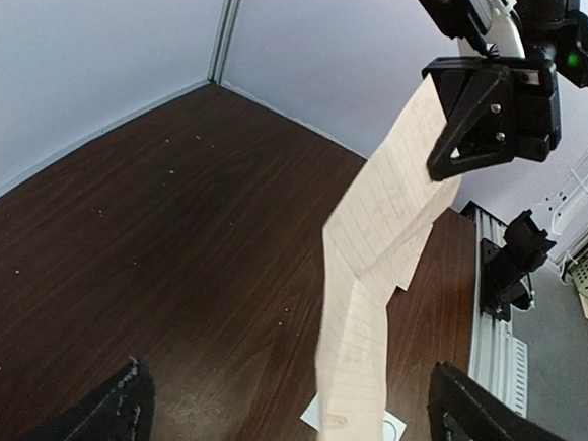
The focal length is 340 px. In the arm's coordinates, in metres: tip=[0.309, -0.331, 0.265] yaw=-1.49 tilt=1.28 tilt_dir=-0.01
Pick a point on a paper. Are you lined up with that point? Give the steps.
Paper: at (376, 230)
Spot straight below the gripper: below the image
Error right in the image ≈ 0.046 m
Error up in the image ≈ 0.083 m
Image right, in the arm's axes = (cos(yaw), sin(yaw)) = (cos(-1.49), sin(-1.49)) = (0.081, -0.997)
Image up, in the arm's axes = (-sin(yaw), cos(yaw)) = (0.997, 0.081)
Move = error right × image right + error up × image up = 0.046 × (0.081, -0.997) + 0.083 × (0.997, 0.081) = (0.086, -0.039) m
New position = tip + move = (0.309, -0.331) + (0.086, -0.039) = (0.395, -0.370) m
Length of the move = √(0.086² + (-0.039)²) = 0.094 m
Lined up (within 0.02 m)? 0.094 ≥ 0.02, so no
